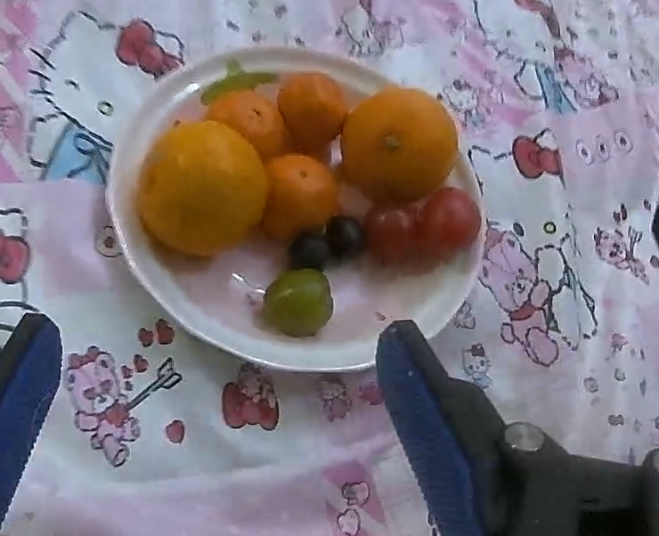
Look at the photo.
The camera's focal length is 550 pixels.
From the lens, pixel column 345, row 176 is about 31 centimeters away.
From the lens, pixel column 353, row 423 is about 25 centimeters away.
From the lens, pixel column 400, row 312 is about 27 centimeters away.
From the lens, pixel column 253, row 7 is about 34 centimeters away.
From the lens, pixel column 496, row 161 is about 33 centimeters away.
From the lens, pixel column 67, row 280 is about 23 centimeters away.
